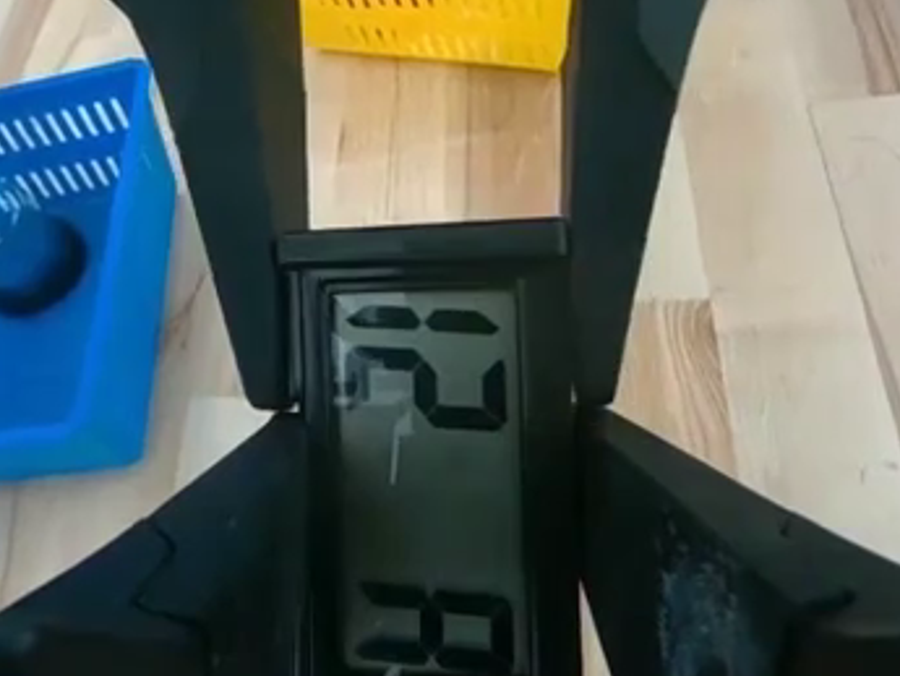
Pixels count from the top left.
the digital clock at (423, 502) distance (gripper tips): 0.014 metres.
